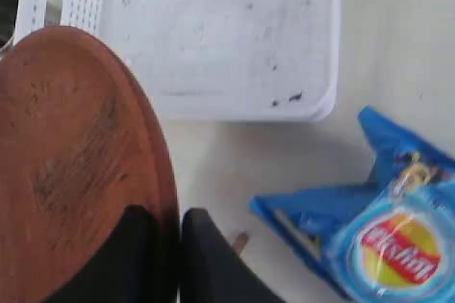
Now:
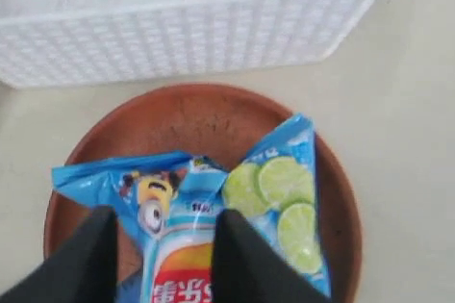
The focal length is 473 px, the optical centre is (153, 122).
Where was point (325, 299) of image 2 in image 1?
on the gripper
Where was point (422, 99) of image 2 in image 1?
[390, 15]
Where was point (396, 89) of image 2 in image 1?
[370, 8]
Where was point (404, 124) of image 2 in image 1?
[373, 35]
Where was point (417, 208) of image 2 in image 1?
[374, 98]
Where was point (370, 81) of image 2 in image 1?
[350, 3]
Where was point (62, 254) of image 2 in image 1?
on the gripper
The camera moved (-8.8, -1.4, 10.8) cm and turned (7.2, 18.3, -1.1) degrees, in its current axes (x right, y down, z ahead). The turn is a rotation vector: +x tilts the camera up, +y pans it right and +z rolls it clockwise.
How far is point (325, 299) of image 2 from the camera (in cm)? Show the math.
Match in image 1: it moves with the camera, so can't triangulate
Depth ~ 7.8 cm
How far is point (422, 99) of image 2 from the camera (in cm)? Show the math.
Match in image 1: (390, 15)
Lens distortion: small
Corrected for the turn = (390, 15) rotated by (-7.2, -18.3, 1.1) degrees = (221, 86)
Parallax in x = 221 - 422 = -201 px
Pixels from centre = 221 - 153 = 68 px
Depth = (focal length * move right - pixels from centre * move ahead) / parallax = (473 * (-8.8) - 68 * 10.8) / (-201) = (-4162.4 - 734.4) / (-201) = -4896.8 / (-201) = 24.4 cm
